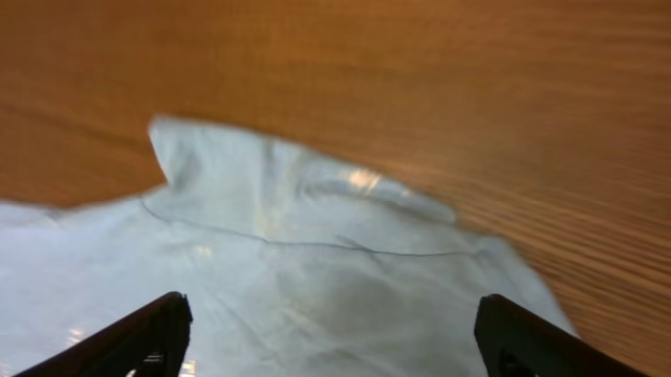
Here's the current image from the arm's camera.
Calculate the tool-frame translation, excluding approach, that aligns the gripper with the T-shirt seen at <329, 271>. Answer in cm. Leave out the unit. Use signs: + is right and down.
(-0.2, 6.1)
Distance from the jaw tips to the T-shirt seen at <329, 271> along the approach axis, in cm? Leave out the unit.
9.4
